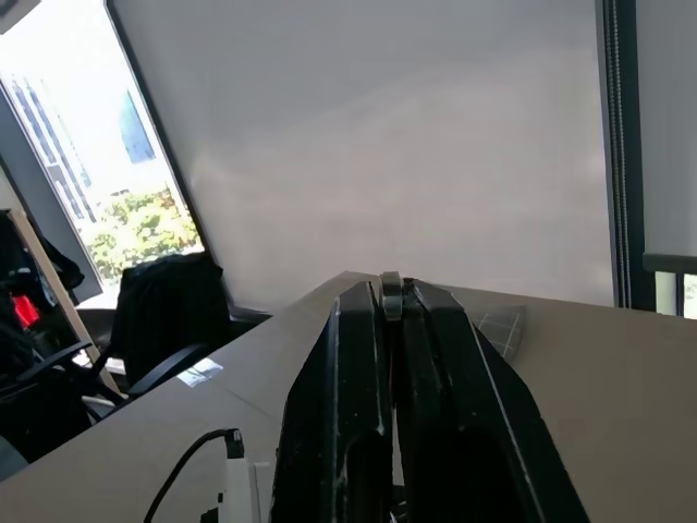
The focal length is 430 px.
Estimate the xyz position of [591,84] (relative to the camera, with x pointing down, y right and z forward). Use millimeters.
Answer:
(-286, 400, 684)

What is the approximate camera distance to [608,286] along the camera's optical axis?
0.768 m

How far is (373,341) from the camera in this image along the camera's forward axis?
72mm

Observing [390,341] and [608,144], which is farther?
[608,144]

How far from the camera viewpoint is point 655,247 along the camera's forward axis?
0.678 metres

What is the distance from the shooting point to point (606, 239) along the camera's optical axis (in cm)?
74.1

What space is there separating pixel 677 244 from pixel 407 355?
768mm

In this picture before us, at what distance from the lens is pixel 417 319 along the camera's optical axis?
3.02 inches

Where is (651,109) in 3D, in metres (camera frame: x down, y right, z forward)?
(-0.220, 0.445, 0.612)

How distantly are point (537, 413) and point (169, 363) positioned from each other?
3.341 feet

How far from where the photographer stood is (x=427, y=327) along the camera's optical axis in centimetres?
7.4

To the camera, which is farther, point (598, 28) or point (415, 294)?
point (598, 28)

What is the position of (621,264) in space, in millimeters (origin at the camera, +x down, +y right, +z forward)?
(3, 467, 715)

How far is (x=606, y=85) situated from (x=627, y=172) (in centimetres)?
13.9

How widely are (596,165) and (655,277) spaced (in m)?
0.205

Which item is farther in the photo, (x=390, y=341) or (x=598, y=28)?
(x=598, y=28)

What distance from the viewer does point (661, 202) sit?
0.647m

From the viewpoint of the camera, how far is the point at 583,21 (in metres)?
0.657

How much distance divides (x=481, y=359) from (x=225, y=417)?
1.916 ft

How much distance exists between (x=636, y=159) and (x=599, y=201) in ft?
0.304

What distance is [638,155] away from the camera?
651 mm
